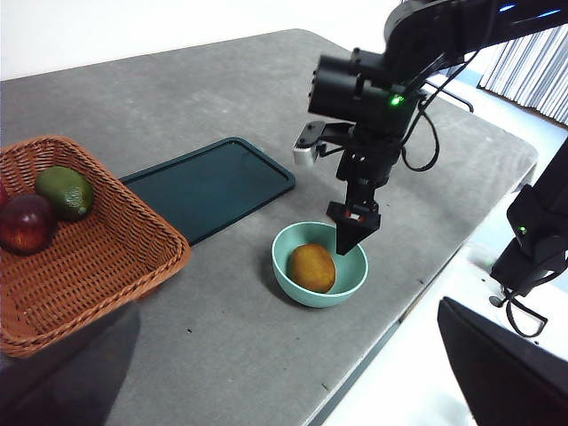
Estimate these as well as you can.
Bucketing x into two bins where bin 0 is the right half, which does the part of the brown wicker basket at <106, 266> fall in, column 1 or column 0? Column 1.
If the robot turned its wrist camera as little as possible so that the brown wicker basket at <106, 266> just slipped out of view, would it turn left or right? Right.
